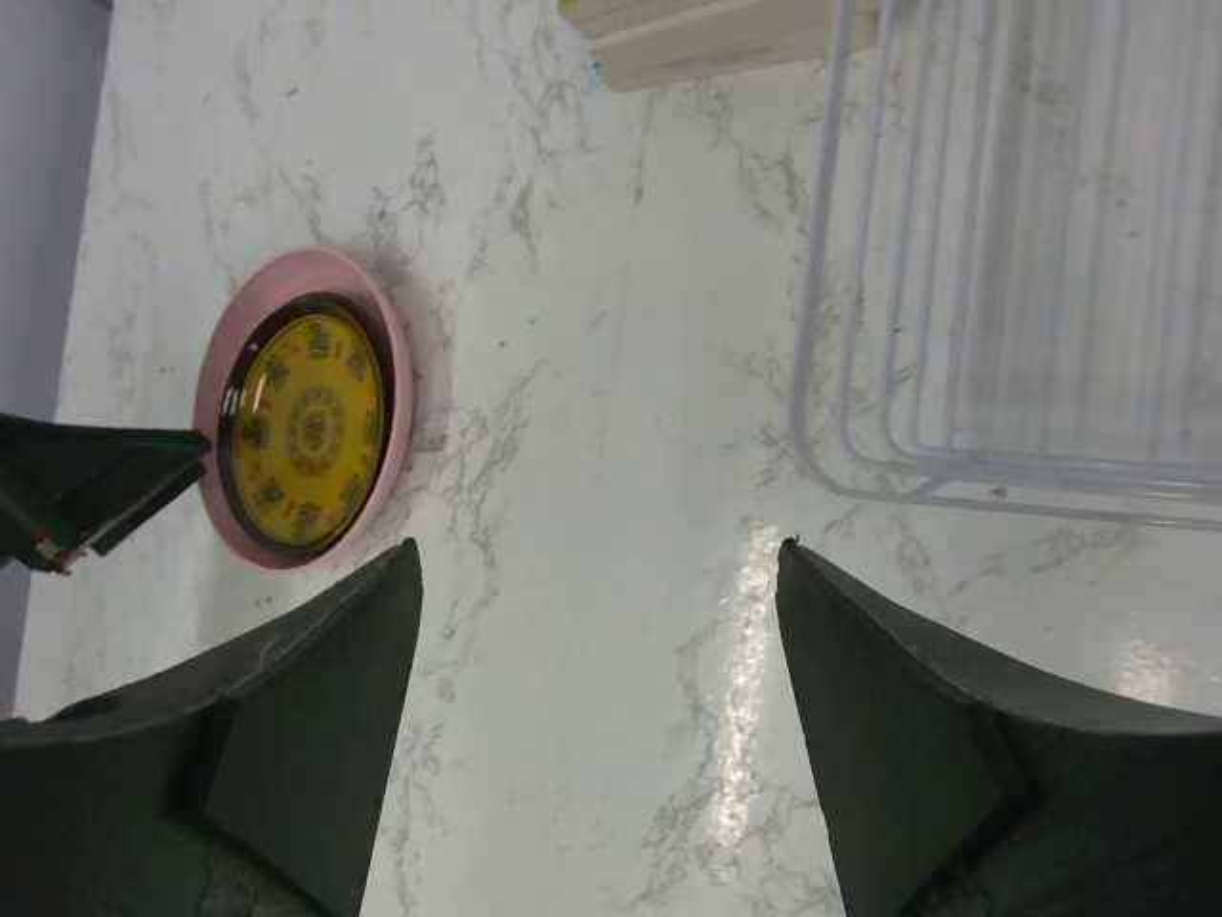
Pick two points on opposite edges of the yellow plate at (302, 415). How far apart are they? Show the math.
True size: about 15.4 cm
Opposite edges: (275, 547), (333, 298)
Apparent size = sqrt((333 - 275)^2 + (547 - 298)^2) = 256 px
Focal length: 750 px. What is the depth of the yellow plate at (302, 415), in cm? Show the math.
Distance = focal length * true size / apparent size = 750 * 15.4 / 256 = 45.1 cm
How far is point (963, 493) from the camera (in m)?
0.279
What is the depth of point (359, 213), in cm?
47.2
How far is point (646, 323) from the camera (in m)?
0.356
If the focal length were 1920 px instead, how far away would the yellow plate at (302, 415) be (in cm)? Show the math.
Distance = focal length * true size / apparent size = 1920 * 15.4 / 256 = 115.5 cm
